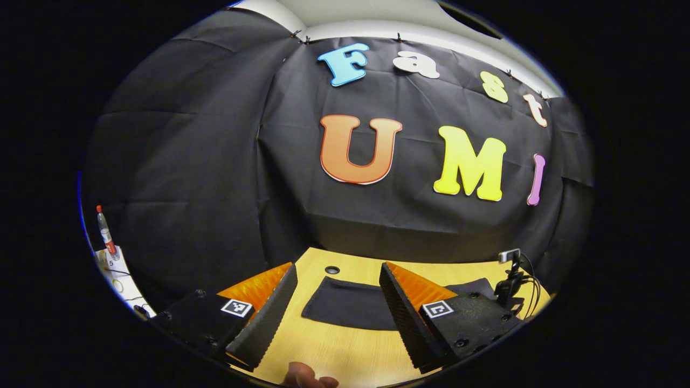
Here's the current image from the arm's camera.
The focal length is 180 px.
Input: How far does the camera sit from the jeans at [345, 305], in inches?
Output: Looks like 14.7 in.
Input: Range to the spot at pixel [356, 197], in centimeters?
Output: That's 64.1 cm.
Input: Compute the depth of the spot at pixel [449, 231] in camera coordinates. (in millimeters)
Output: Looks like 596 mm.
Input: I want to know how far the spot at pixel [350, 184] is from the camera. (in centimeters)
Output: 63.9 cm, roughly.
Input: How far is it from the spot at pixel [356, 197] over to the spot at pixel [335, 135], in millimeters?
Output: Roughly 281 mm in a straight line.
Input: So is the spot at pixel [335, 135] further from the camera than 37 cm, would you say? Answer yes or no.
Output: yes
